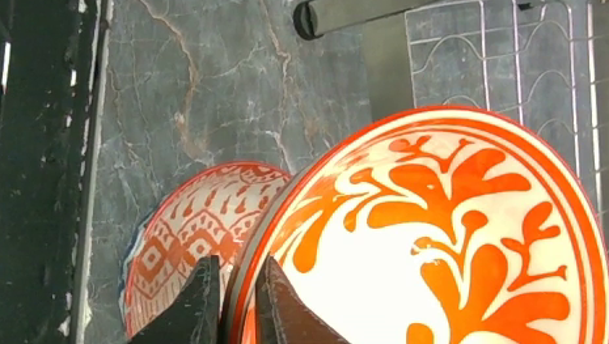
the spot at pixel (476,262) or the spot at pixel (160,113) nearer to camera spot at pixel (476,262)
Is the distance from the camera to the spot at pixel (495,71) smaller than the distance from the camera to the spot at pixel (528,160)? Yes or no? No.
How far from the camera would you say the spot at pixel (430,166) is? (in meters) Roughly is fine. 0.16
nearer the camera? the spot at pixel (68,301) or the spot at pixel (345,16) spot at pixel (68,301)
